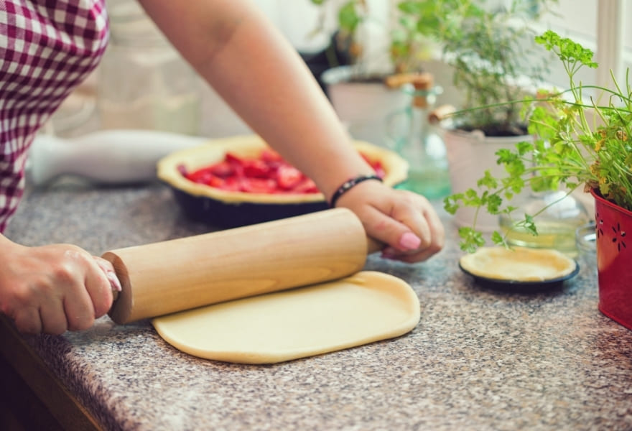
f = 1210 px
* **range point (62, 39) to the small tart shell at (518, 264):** 0.53 meters.
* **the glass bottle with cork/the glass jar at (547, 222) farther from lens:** The glass bottle with cork.
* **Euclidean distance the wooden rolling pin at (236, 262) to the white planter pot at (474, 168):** 0.36 meters.
